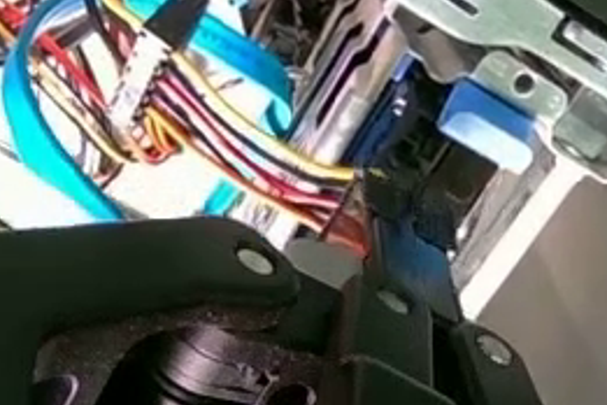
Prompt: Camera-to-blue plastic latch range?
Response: About 15.7 cm.

